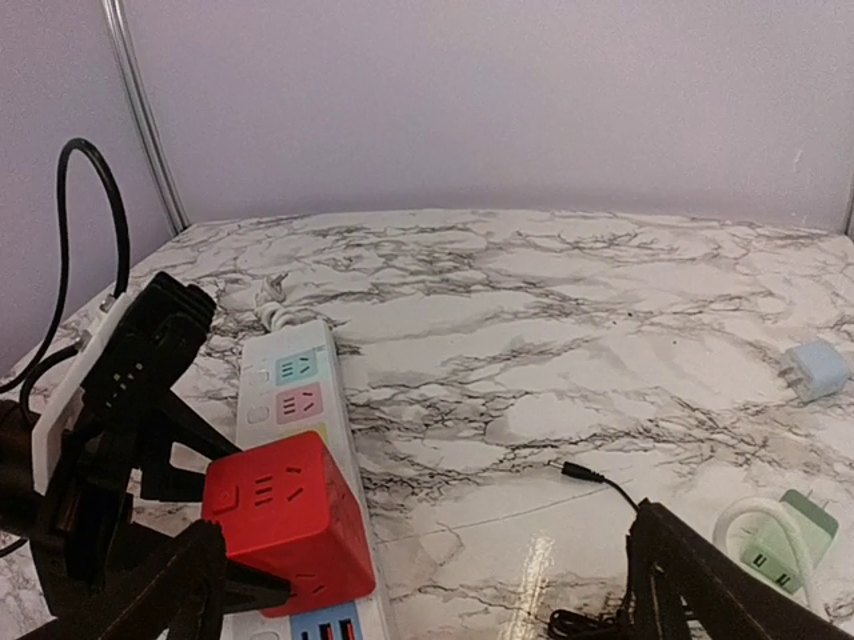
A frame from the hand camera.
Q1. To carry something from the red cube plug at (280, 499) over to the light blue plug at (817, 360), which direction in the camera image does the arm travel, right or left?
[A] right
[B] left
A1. [A]

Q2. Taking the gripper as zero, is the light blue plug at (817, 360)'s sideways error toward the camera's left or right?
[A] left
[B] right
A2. [B]

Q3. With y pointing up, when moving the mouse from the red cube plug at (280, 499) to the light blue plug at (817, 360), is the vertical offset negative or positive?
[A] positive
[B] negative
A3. [A]

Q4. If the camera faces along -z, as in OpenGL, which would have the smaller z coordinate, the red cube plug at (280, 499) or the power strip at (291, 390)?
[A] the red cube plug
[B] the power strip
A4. [B]

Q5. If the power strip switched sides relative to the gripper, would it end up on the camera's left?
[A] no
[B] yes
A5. [A]

